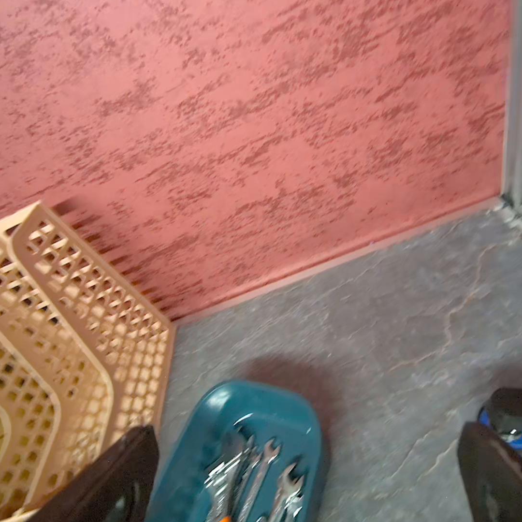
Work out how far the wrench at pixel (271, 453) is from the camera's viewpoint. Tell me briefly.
Roughly 387 mm from the viewpoint.
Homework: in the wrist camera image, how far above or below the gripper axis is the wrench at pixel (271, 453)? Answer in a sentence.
It's 277 mm down.
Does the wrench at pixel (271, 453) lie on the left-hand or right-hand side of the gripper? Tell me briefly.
My answer: left.
